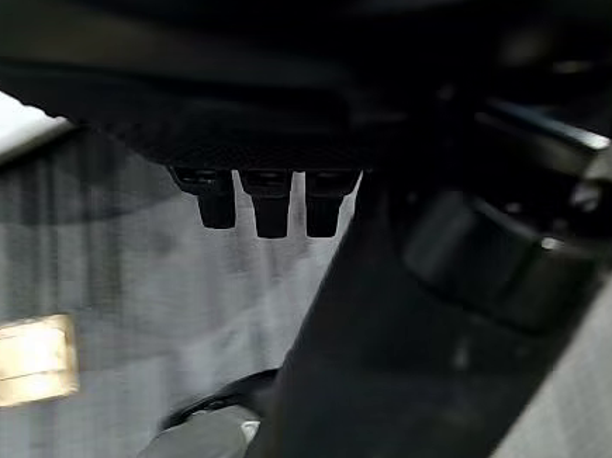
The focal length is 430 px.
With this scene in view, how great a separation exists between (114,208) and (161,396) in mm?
308

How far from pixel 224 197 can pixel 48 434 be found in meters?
0.61

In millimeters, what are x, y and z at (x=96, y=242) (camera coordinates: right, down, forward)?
(-329, 23, 674)

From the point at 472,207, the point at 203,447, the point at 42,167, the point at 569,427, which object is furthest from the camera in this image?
the point at 42,167

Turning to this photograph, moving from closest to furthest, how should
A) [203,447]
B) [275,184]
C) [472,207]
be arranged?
1. [472,207]
2. [275,184]
3. [203,447]

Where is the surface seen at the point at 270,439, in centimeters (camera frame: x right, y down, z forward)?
(-0.6, 3.7, 7.2)

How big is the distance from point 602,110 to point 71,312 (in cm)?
71.4

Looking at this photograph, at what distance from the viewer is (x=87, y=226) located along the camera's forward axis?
68.3cm

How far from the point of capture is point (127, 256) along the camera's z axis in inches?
26.21

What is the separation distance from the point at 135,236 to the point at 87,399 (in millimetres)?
251

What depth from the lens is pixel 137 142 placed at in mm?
72

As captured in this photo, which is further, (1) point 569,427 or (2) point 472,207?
(1) point 569,427

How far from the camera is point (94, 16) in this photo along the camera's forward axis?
0.05 meters

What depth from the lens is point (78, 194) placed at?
70.3cm

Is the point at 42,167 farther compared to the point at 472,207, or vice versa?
the point at 42,167

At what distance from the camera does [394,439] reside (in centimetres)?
5.7

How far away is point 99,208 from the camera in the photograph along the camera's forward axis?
0.69m

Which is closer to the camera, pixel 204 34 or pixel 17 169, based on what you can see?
pixel 204 34

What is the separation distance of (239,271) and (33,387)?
0.34 m

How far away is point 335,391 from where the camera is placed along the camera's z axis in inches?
2.36

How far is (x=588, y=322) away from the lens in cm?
63.0

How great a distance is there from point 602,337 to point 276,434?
0.72 metres

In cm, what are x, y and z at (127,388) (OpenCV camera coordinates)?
(-25.8, 23.1, 59.6)
